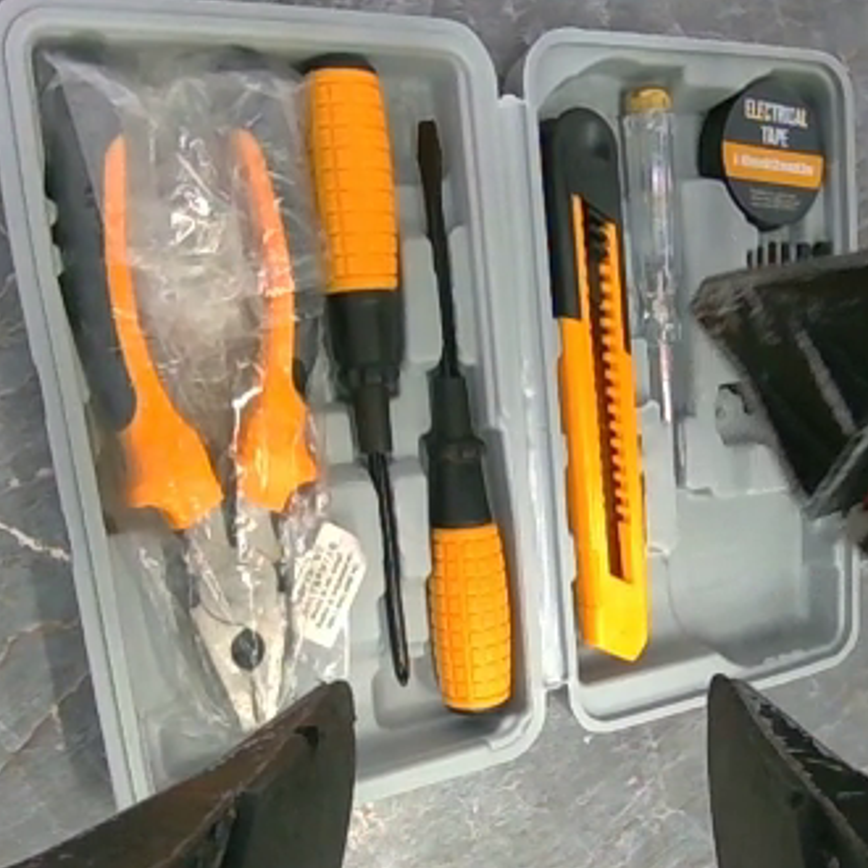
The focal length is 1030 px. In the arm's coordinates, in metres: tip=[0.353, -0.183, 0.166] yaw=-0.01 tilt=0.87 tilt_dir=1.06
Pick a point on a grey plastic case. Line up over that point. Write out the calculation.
Grey plastic case: pixel (750, 585)
Where the gripper would land: (280, 592)
Offset right in the image ~ 0.172 m
Offset up in the image ~ -0.013 m
Image right, in the arm's axes = (cos(yaw), sin(yaw)) = (cos(-0.01), sin(-0.01)) = (1.000, -0.010)
Image up, in the arm's axes = (-sin(yaw), cos(yaw)) = (0.010, 1.000)
Move = offset right * image right + offset up * image up = 0.172 * (1.000, -0.010) + (-0.013) * (0.010, 1.000) = (0.172, -0.015) m
Goal = tip + move = (0.353, -0.183) + (0.172, -0.015) = (0.525, -0.198) m
Distance to move = sqrt(0.172**2 + (-0.015)**2) = 0.173 m
Lined up before moving (within 0.02 m)? 0.173 >= 0.02, so no
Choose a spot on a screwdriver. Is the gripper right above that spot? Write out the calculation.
Screwdriver: pixel (469, 572)
Where the gripper would land: (280, 592)
Offset right in the image ~ 0.052 m
Offset up in the image ~ 0.003 m
Image right, in the arm's axes = (cos(yaw), sin(yaw)) = (cos(-0.01), sin(-0.01)) = (1.000, -0.010)
Image up, in the arm's axes = (-sin(yaw), cos(yaw)) = (0.010, 1.000)
Move = offset right * image right + offset up * image up = 0.052 * (1.000, -0.010) + 0.003 * (0.010, 1.000) = (0.052, 0.002) m
Goal = tip + move = (0.353, -0.183) + (0.052, 0.002) = (0.405, -0.181) m
Distance to move = sqrt(0.052**2 + 0.002**2) = 0.052 m
Lined up (within 0.02 m)? 0.052 >= 0.02, so no
